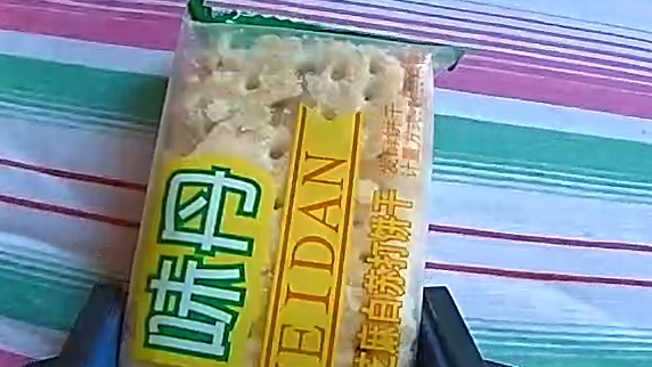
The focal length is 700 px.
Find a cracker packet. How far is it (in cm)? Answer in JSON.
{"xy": [283, 291], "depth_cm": 10.7}
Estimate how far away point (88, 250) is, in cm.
13.0
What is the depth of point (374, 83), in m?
0.123
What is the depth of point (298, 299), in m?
0.106
